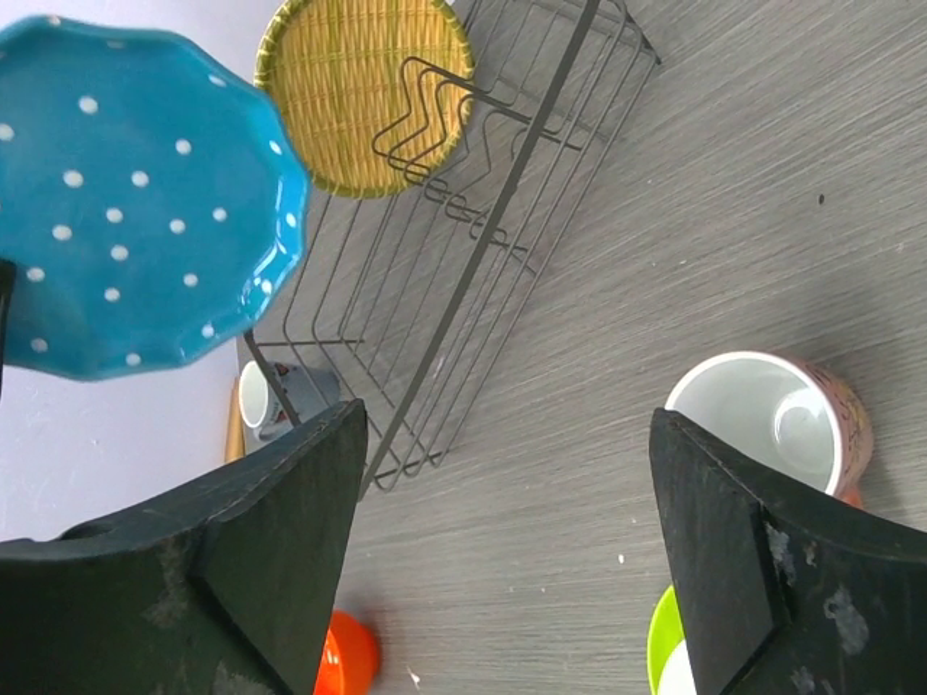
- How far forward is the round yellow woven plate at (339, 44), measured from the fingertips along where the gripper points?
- 0.392 metres.
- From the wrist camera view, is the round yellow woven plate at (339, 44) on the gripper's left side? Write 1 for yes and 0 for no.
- 1
